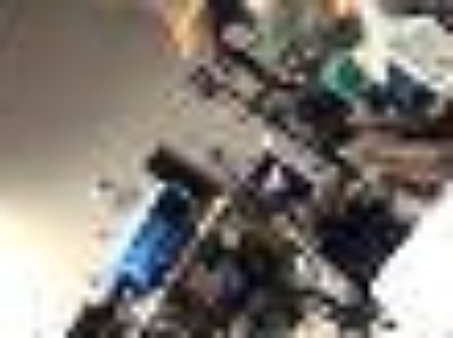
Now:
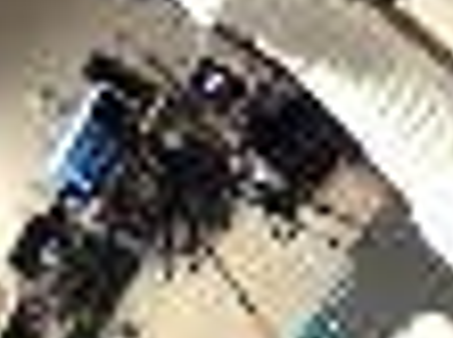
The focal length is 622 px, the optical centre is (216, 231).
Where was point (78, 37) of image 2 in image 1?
[141, 131]
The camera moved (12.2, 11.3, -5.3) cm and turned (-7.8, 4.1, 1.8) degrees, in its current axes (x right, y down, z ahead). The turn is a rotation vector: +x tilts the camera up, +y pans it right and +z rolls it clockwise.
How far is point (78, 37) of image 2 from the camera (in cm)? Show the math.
Same point in image 1: (141, 131)
Lens distortion: too large to triangulate
Depth by eye ~ 552.7 cm
